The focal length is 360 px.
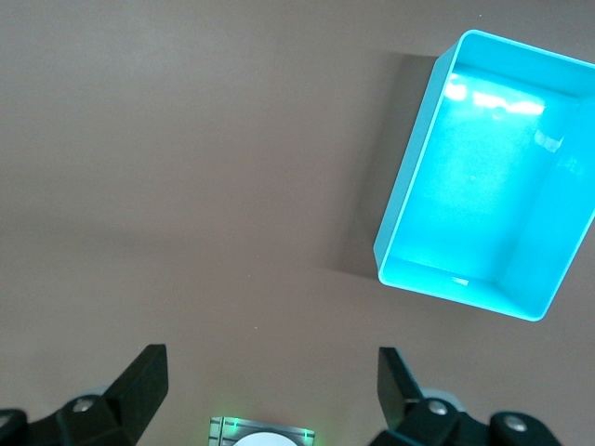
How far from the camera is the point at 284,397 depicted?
0.649 meters

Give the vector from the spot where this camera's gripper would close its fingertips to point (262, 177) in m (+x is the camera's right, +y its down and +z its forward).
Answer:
(-0.046, -0.131, 0.384)

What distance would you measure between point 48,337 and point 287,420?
0.450 metres

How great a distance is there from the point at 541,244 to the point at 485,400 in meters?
0.319

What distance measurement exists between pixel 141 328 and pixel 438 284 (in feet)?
1.614

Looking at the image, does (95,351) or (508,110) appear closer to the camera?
(508,110)

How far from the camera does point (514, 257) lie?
1.872 ft

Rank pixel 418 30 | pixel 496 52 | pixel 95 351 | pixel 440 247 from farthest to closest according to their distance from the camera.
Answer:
1. pixel 95 351
2. pixel 440 247
3. pixel 418 30
4. pixel 496 52

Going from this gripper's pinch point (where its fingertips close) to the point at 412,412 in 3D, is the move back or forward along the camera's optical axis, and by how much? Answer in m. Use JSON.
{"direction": "back", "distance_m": 0.060}

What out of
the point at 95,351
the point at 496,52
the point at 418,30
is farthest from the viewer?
the point at 95,351

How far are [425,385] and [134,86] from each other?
68.4cm

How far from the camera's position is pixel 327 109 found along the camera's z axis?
522 mm

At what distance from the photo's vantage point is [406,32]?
49.6 centimetres

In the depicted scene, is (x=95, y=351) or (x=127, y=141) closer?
(x=127, y=141)

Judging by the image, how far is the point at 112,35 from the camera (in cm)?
49.9

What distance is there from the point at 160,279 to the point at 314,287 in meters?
0.255

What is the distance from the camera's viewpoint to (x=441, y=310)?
1.979ft

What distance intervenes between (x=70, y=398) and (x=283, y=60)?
2.284 ft

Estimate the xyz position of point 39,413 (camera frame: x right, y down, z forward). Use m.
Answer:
(-0.484, 0.351, 0.664)

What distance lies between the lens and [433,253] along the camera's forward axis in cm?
57.8

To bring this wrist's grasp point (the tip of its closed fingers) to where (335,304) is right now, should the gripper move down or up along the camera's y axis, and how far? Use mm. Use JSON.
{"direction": "down", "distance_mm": 73}

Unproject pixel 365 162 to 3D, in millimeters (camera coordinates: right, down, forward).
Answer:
(99, -94, 541)

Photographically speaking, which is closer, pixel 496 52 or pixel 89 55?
pixel 496 52

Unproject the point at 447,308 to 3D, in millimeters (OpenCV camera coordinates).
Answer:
(248, 142, 602)

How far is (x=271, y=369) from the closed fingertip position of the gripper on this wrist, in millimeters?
512

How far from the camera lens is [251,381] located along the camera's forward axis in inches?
25.25

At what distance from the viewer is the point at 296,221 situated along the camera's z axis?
0.566 m
